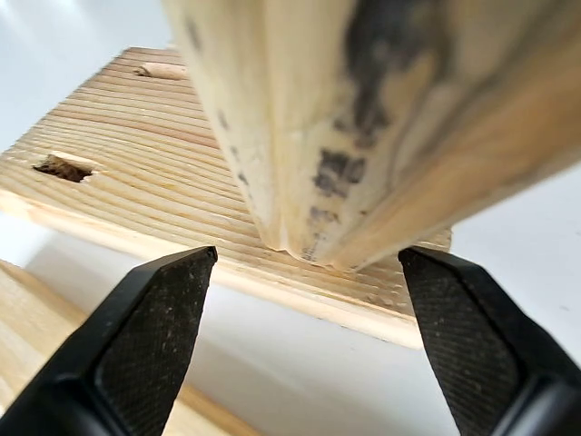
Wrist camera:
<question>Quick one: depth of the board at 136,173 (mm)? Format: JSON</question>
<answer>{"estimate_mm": 135}</answer>
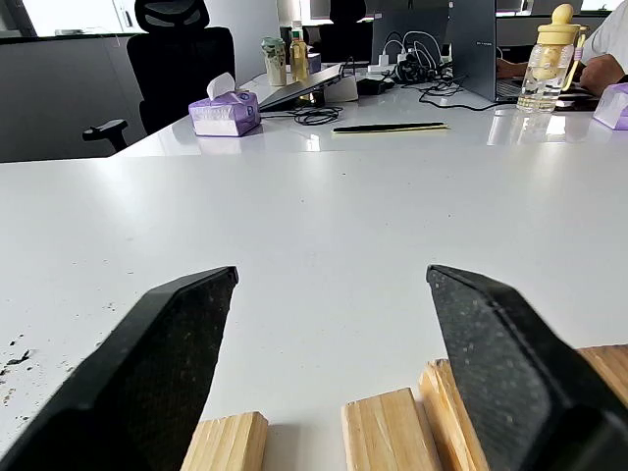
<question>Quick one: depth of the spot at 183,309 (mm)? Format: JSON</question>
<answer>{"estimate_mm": 68}</answer>
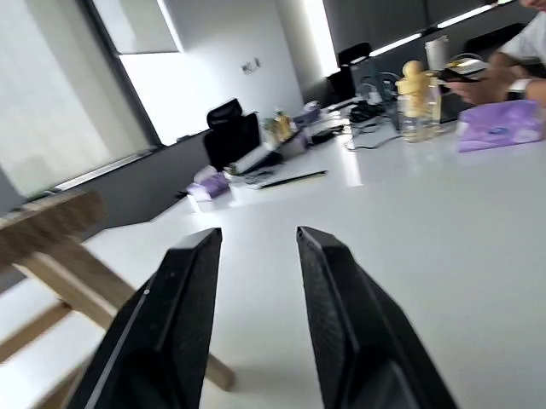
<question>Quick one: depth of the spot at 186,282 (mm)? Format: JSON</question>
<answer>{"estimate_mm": 65}</answer>
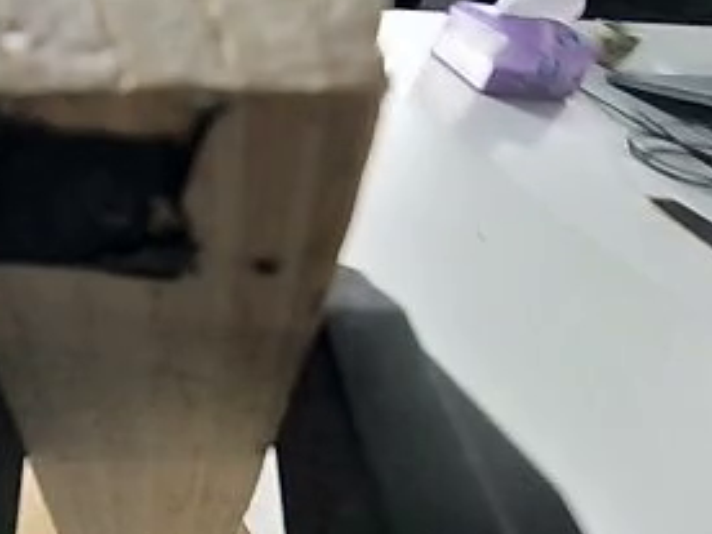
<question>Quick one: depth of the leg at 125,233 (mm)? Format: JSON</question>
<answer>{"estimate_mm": 58}</answer>
